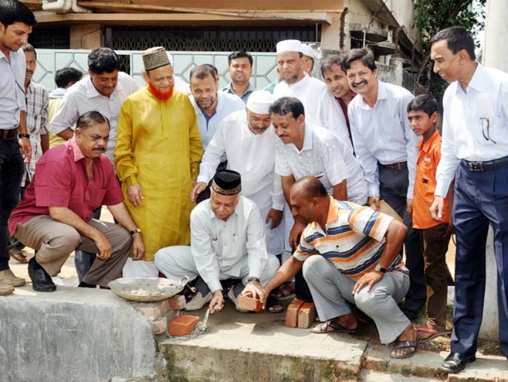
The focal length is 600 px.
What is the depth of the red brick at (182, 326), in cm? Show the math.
Endpoints: (169, 323), (197, 323)
Physical span ≈ 19.7 cm
Span in pixels = 197 - 169 = 28 px
Distance = focal length * physical span / span in pixels = 600 * 19.7 / 28 = 422.1 cm
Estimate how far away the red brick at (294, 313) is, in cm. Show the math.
Endpoints: (297, 299), (288, 327)
Physical span ≈ 20.4 cm
Span in pixels = sqrt((297 - 288)^2 + (327 - 299)^2) = 29 px
Distance = focal length * physical span / span in pixels = 600 * 20.4 / 29 = 422.1 cm
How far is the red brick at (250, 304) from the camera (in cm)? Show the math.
Endpoints: (237, 303), (263, 305)
Physical span ≈ 17.9 cm
Span in pixels = sqrt((263 - 237)^2 + (305 - 303)^2) = 26 px
Distance = focal length * physical span / span in pixels = 600 * 17.9 / 26 = 413.1 cm
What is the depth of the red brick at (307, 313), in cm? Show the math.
Endpoints: (307, 302), (307, 328)
Physical span ≈ 17.8 cm
Span in pixels = 328 - 302 = 26 px
Distance = focal length * physical span / span in pixels = 600 * 17.8 / 26 = 410.8 cm
